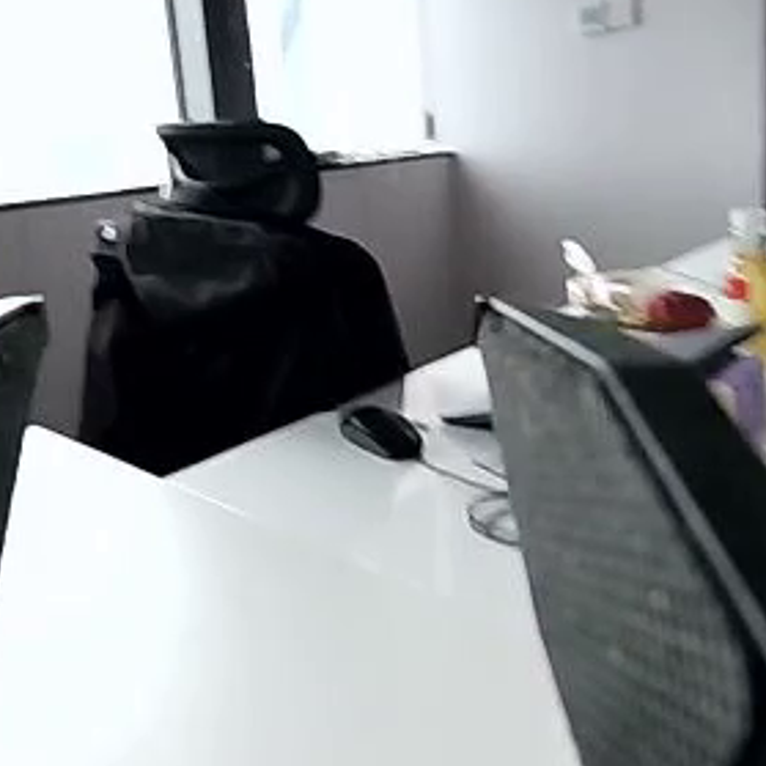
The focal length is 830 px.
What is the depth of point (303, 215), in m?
1.090
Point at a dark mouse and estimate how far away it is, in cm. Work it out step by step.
Location: (374, 429)
Opposite edges: (343, 412), (422, 451)
Size in pixels = √((422 - 343)² + (451 - 412)²) = 88 px
Actual size ≈ 9.7 cm
Distance = focal length × actual size / size in pixels = 830 × 9.7 / 88 = 91.5 cm
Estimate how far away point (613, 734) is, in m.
0.071
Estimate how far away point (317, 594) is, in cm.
61.7
